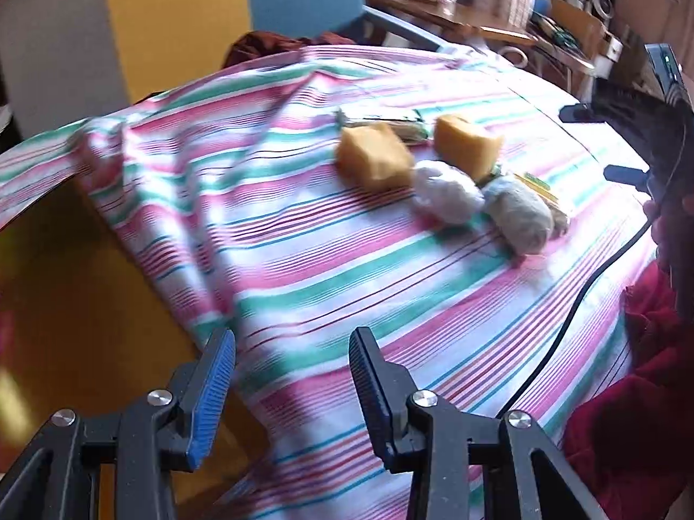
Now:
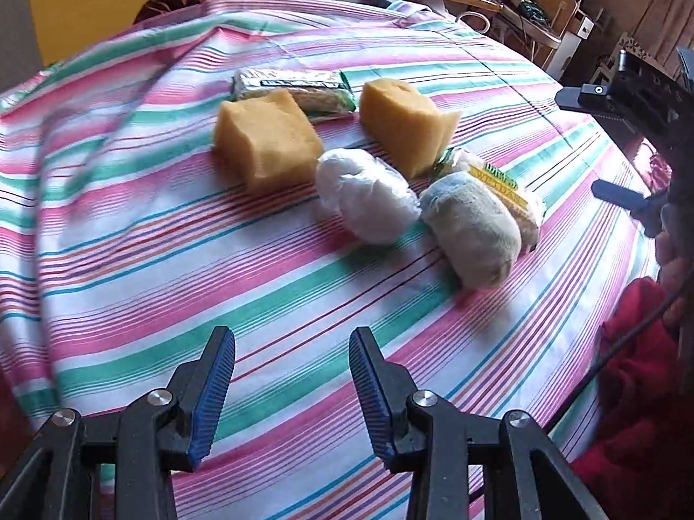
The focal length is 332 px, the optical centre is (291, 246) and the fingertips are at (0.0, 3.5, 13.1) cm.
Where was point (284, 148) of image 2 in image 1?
[390, 160]
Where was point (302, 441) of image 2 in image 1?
[421, 345]
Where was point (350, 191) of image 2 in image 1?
[437, 188]
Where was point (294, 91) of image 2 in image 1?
[387, 123]
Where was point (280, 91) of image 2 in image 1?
[378, 123]
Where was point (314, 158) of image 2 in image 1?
[410, 167]
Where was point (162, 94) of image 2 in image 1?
[285, 121]
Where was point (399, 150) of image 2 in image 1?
[464, 164]
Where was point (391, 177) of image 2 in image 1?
[463, 179]
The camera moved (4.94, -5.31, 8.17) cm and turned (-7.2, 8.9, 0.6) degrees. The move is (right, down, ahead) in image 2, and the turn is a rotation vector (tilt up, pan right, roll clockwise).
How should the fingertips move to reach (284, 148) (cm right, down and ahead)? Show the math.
Same point in image 1: (390, 160)
Lens distortion: too large to triangulate
Depth ≈ 20.1 cm
Right of the camera ≈ -0.4 cm
Down from the camera ≈ -6.1 cm
Offset = (right, down, depth) - fingertips = (-0.4, -6.1, 20.1) - (0.0, 3.5, 13.1) = (-0.4, -9.6, 7.0) cm
Between the fingers? no
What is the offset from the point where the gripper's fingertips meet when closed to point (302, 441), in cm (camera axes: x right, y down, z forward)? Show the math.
Same point in image 1: (421, 345)
Lens distortion: too large to triangulate
Depth ≈ 13.8 cm
Right of the camera ≈ 0.5 cm
Down from the camera ≈ 9.3 cm
Offset = (right, down, depth) - fingertips = (0.5, 9.3, 13.8) - (0.0, 3.5, 13.1) = (0.5, 5.8, 0.7) cm
Between the fingers? no
